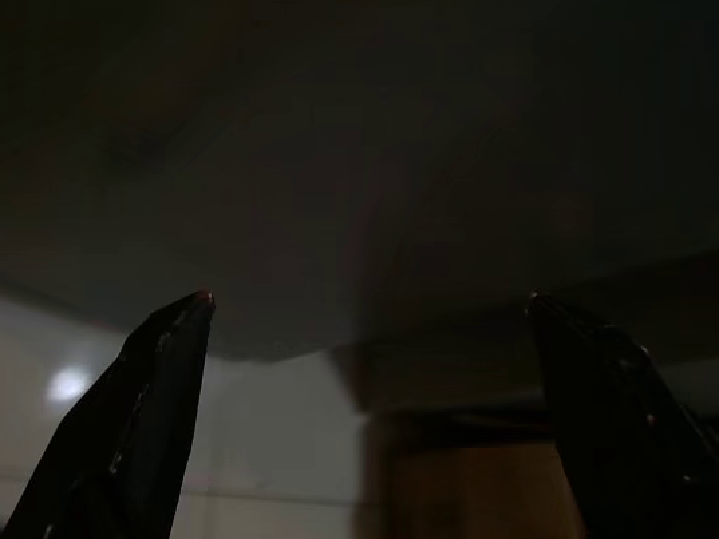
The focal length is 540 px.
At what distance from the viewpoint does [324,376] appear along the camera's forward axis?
93.8 centimetres

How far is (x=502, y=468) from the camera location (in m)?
0.840

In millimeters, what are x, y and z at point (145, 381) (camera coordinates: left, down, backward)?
(32, 17, -78)

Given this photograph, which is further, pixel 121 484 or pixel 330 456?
pixel 330 456

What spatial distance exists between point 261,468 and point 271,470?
1.6 centimetres

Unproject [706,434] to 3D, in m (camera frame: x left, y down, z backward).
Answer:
(-0.047, 0.022, -0.074)

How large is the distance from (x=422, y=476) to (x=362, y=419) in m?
0.145

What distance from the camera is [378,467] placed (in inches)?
38.36

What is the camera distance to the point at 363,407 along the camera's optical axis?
0.979 metres

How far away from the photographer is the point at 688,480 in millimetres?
69

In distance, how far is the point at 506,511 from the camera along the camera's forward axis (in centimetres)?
81.8

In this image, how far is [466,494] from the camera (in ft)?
2.816

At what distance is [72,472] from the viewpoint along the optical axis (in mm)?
69

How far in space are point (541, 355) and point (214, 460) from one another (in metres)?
0.753

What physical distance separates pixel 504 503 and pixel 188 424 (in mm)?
837

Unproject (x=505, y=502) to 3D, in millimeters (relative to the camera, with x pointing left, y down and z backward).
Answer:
(-221, 354, -823)

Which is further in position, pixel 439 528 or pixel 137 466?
pixel 439 528

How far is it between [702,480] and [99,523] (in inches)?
2.99

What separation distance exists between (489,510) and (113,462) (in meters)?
0.869

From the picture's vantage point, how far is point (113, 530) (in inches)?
2.62
